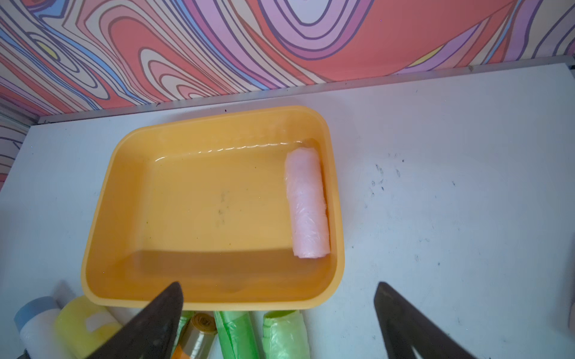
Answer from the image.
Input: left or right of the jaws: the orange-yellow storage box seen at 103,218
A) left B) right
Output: A)
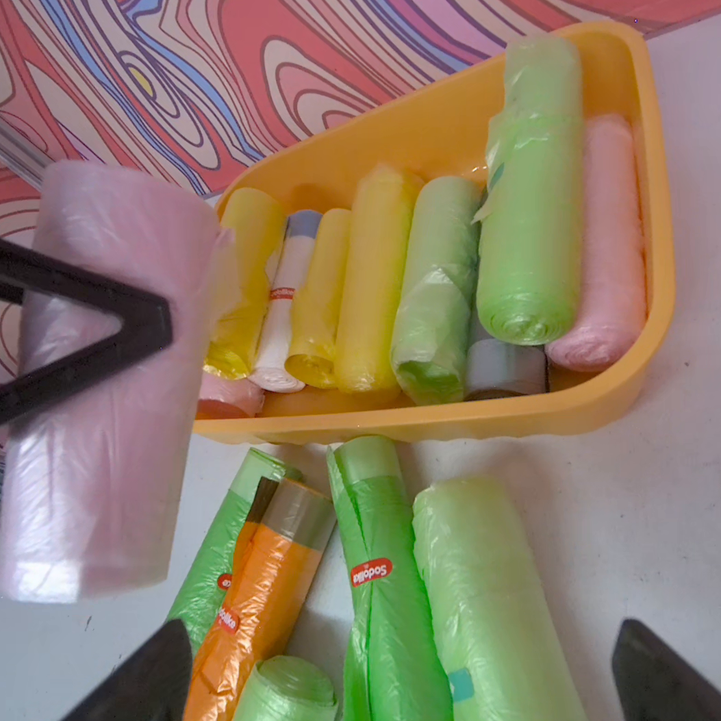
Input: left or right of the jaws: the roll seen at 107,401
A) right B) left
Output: B)
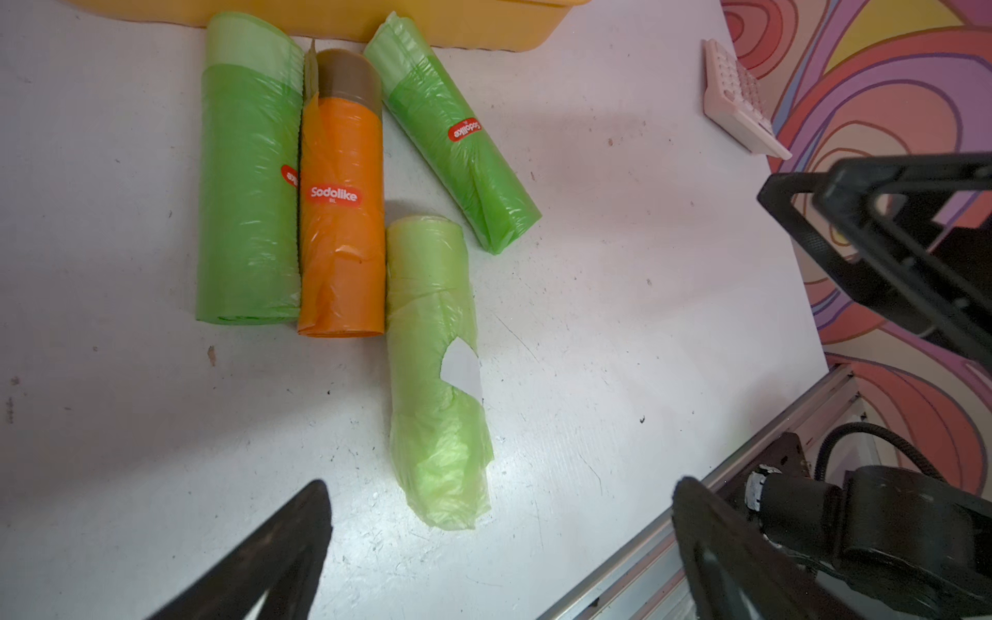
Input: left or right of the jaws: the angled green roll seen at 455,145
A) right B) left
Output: B)
